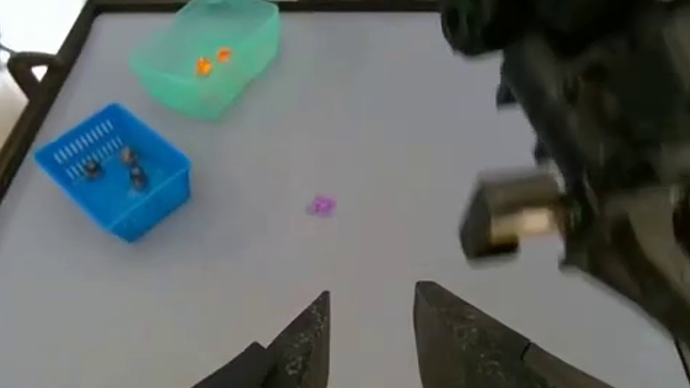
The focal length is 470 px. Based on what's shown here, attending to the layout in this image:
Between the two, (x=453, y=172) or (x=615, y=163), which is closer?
(x=615, y=163)

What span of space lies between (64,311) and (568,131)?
0.469 metres

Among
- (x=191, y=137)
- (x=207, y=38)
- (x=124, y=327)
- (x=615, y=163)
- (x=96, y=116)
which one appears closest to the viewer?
(x=615, y=163)

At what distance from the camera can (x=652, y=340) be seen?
0.441 m

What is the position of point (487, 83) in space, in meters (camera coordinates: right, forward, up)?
(0.188, 0.647, 0.146)

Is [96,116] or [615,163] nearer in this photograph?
[615,163]

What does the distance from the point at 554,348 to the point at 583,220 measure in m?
0.262

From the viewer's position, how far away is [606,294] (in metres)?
0.467

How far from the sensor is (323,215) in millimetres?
521

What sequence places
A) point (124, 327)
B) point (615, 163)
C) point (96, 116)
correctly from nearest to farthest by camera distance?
point (615, 163) < point (124, 327) < point (96, 116)

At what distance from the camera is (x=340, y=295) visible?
0.464 m

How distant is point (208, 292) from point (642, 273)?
0.374 meters

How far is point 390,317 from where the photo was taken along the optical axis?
45.1 centimetres

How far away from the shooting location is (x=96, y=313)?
449mm

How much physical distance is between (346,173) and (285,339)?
482mm

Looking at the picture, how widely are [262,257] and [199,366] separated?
0.125 m

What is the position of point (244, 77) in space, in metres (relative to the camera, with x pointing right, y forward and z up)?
(-0.136, 0.635, 0.156)

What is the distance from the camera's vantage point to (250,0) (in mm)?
669

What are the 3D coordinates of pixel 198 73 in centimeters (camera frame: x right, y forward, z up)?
(-20.7, 65.7, 16.8)

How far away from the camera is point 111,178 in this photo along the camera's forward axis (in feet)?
1.800

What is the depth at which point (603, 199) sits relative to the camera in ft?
0.707

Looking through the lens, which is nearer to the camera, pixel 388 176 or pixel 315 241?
pixel 315 241
